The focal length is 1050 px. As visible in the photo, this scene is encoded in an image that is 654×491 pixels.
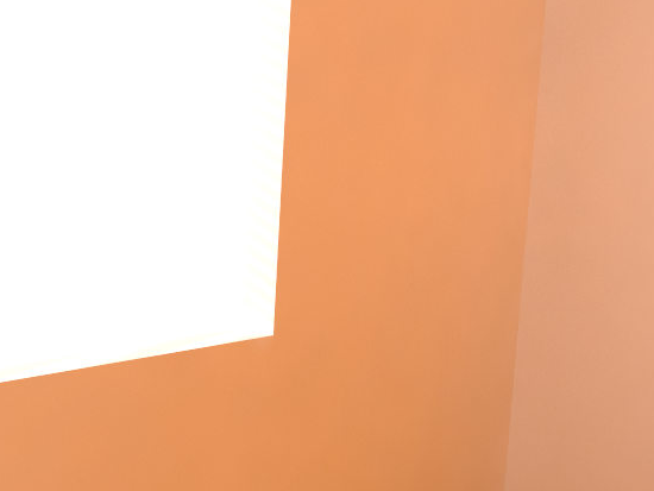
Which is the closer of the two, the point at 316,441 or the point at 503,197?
the point at 316,441

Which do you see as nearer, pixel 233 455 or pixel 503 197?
pixel 233 455

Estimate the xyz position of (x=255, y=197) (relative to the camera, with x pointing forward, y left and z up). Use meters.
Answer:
(2.49, 0.17, 0.11)

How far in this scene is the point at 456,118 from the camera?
294 centimetres

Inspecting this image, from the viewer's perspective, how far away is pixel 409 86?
276cm

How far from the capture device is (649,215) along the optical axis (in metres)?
3.04

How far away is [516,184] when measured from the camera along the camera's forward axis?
3237 millimetres

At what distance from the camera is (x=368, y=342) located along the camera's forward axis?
276cm

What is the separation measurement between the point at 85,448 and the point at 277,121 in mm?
835

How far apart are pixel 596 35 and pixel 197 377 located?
1638 mm

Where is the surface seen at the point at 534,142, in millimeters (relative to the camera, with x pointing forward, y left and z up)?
(3283, -653, 326)

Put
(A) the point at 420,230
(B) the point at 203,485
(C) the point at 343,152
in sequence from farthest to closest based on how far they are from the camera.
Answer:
(A) the point at 420,230, (C) the point at 343,152, (B) the point at 203,485

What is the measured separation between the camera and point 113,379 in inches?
84.4

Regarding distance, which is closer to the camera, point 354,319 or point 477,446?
point 354,319

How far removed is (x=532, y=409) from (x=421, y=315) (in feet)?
2.15

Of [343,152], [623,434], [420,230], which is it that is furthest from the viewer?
[623,434]

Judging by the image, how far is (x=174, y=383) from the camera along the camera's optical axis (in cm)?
227

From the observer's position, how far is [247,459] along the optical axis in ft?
8.09

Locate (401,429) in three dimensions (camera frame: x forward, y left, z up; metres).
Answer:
(2.92, -0.21, -0.51)

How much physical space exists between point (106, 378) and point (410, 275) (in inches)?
39.7

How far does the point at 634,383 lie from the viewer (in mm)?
3098

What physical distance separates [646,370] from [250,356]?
1301mm

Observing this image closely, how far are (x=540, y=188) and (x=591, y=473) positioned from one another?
0.91 metres
